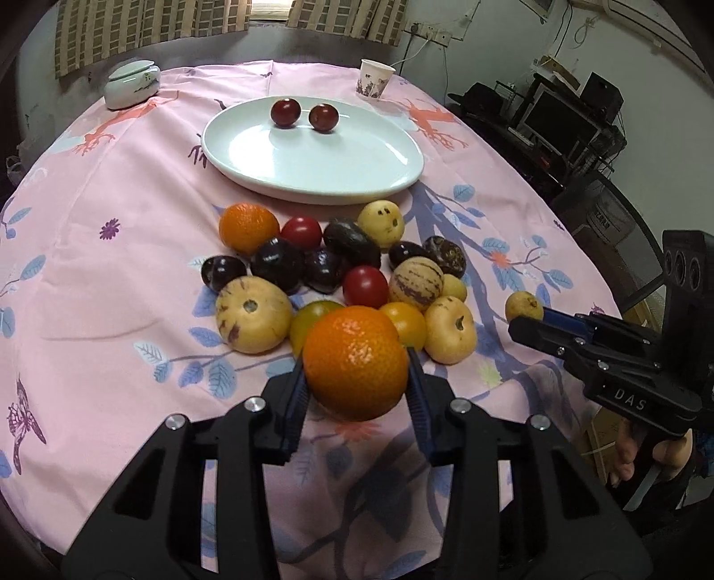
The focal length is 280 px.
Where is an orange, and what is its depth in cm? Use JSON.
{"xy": [355, 361], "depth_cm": 9.2}
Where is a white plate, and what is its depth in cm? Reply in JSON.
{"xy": [368, 159], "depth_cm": 31.0}
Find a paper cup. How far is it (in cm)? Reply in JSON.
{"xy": [375, 75], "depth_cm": 42.7}
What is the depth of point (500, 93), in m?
1.105
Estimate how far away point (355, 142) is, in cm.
33.0
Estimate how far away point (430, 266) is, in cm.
17.9
